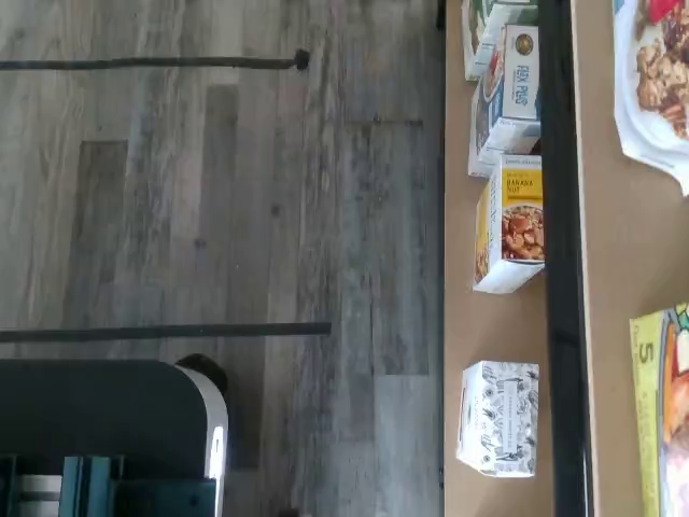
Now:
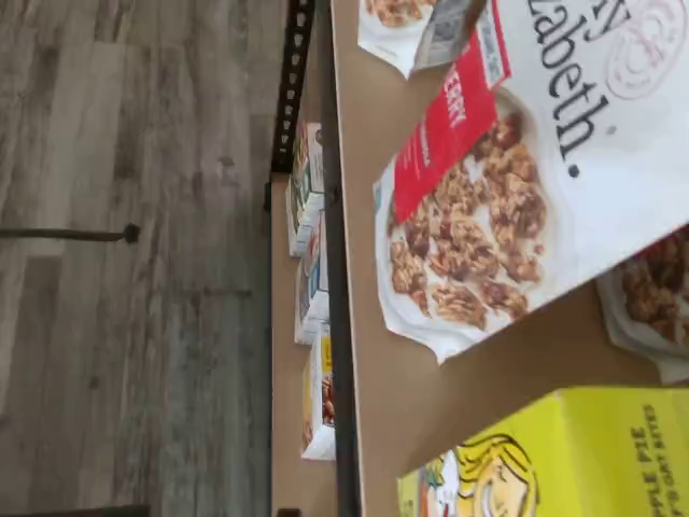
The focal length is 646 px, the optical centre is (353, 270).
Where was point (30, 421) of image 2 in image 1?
[222, 243]
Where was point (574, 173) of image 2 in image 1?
out of view
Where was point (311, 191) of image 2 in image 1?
[496, 2]
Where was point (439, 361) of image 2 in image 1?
[684, 192]
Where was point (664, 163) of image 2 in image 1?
out of view
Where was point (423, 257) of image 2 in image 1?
[687, 65]
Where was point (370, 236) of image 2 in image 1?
[605, 41]
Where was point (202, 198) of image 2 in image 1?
[371, 18]
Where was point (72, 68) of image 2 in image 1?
out of view
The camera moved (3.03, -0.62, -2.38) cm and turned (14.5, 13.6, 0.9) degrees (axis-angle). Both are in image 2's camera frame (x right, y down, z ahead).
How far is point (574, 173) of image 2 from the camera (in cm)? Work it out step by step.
Match in image 1: out of view, so can't triangulate
Depth ≈ 22.5 cm
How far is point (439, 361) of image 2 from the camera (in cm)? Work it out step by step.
Match in image 1: (684, 192)
Lens distortion: small
Without the rotation = (684, 192) rotated by (-14.5, -13.6, -0.9) degrees = (508, 353)
Parallax in x = 508 - 439 = 69 px
Pixels from centre = 508 - 353 = 155 px
Depth = (focal length × move right - pixels from centre × move ahead) / parallax = (646 × 3.03 - 155 × (-2.38)) / 69 = (1957.38 - (-368.9)) / 69 = 2326.28 / 69 = 33.7 cm
